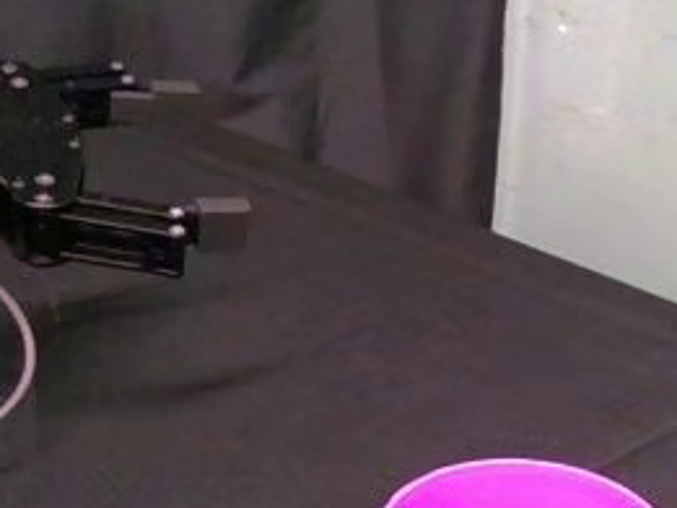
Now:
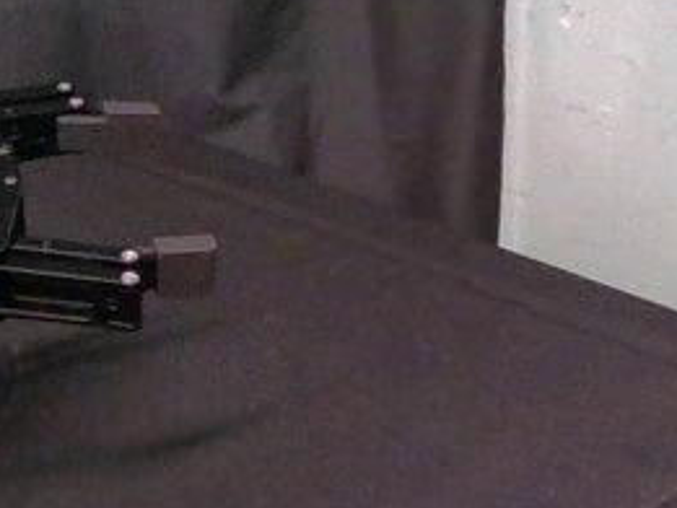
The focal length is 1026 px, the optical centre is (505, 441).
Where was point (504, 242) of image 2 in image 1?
[498, 229]
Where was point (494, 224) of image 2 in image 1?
[488, 213]
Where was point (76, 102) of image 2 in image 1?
[127, 79]
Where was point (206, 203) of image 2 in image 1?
[222, 181]
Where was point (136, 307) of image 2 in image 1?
[180, 258]
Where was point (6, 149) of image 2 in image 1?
[70, 117]
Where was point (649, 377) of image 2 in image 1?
[624, 348]
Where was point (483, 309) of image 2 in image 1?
[477, 285]
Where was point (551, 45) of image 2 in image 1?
[548, 49]
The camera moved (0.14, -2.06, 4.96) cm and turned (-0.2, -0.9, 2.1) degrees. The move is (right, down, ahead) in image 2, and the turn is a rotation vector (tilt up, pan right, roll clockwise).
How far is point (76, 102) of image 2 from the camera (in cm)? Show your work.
In image 1: (127, 79)
Lens distortion: small
With the camera's turn undone = (127, 79) rotated by (0.2, 0.9, -2.1) degrees = (132, 91)
Parallax in x = 132 − 76 = 56 px
Pixels from centre = 132 − 505 = -373 px
Depth = (focal length × move right − pixels from centre × move ahead) / parallax = (1026 × 0.14 − (-373) × 4.96) / 56 = (143.64 − (-1850.08)) / 56 = 1993.72 / 56 = 35.6 cm
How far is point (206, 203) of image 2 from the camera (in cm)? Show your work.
In image 1: (222, 181)
Lens distortion: small
With the camera's turn undone = (222, 181) rotated by (0.2, 0.9, -2.1) degrees = (230, 189)
Parallax in x = 230 − 206 = 24 px
Pixels from centre = 230 − 505 = -275 px
Depth = (focal length × move right − pixels from centre × move ahead) / parallax = (1026 × 0.14 − (-275) × 4.96) / 24 = (143.64 − (-1364)) / 24 = 1507.64 / 24 = 62.8 cm
